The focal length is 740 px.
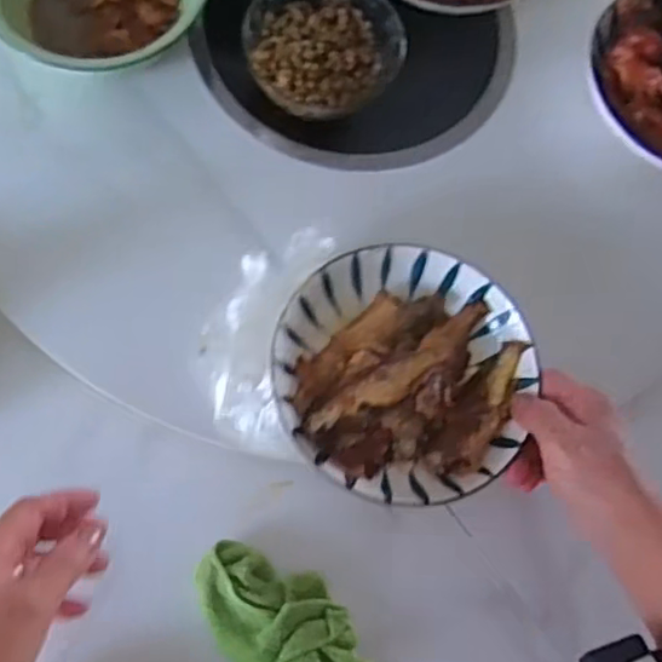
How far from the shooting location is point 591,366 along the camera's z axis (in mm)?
634

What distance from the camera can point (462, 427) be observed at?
0.51 meters

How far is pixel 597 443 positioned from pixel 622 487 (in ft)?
0.10

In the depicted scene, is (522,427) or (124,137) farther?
(124,137)

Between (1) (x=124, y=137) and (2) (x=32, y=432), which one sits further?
(1) (x=124, y=137)

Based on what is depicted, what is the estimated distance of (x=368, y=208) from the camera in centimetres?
63.7

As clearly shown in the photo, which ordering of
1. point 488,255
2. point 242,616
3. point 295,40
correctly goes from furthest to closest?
point 488,255 → point 295,40 → point 242,616

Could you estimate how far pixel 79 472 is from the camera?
0.52 meters

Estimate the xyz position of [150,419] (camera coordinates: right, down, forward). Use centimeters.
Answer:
(-13.6, 6.6, 54.0)

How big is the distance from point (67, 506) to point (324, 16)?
0.42 meters

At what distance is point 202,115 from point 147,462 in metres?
0.28

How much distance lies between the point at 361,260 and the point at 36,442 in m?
0.27

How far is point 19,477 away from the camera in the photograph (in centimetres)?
51.3

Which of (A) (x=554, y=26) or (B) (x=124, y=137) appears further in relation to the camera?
(A) (x=554, y=26)

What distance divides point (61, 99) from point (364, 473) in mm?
382

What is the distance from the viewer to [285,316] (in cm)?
51.1

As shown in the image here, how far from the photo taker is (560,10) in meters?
0.68

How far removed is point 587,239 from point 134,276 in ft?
1.18

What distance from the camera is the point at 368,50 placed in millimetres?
605

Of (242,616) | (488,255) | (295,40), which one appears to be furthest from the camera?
(488,255)

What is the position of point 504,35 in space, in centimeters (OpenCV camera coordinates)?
(14.0, -24.4, 68.5)

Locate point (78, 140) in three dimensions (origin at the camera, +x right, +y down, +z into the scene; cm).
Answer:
(-20.1, -14.9, 58.4)

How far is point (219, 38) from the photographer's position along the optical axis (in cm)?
67.2
